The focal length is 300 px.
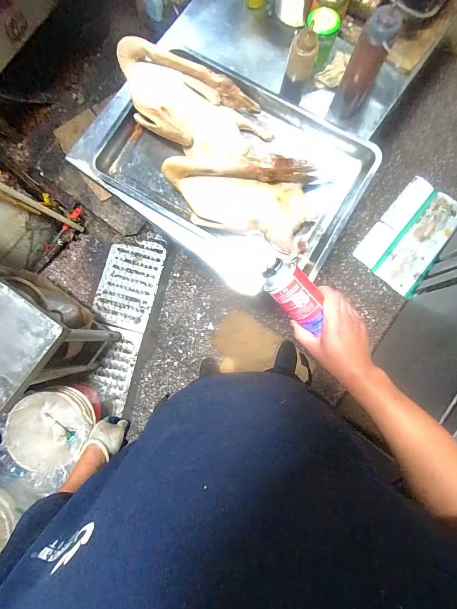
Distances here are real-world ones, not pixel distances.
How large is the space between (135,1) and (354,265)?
1.67 metres

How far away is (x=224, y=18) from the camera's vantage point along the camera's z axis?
828mm

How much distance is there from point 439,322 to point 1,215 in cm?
169.9

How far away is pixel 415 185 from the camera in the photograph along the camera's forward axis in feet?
5.02

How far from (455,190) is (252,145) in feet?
4.49

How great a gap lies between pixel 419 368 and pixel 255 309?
2.392ft

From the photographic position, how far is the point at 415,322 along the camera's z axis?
116.2 cm

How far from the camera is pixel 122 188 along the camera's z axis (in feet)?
2.31

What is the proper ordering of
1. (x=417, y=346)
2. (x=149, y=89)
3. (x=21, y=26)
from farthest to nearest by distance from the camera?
(x=21, y=26), (x=417, y=346), (x=149, y=89)

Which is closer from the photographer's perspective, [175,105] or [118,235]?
[175,105]

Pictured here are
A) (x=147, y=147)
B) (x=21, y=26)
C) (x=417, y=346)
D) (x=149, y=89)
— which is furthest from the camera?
(x=21, y=26)

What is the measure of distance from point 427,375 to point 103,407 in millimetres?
1307

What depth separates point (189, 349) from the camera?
145.2 centimetres

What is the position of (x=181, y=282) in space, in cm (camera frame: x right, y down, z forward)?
(-23.4, -11.1, 148.8)

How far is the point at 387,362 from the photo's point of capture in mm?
1252

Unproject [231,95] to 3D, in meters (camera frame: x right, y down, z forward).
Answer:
(0.006, -0.497, 0.713)

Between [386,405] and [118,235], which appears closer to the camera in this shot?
[386,405]

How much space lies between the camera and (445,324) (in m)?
1.00

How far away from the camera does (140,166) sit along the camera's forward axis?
0.75 meters

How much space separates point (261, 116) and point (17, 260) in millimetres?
1221

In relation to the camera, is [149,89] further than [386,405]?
Yes

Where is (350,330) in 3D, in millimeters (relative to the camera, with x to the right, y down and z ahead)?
(191, 40, 469)

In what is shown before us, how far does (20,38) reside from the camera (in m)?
1.25
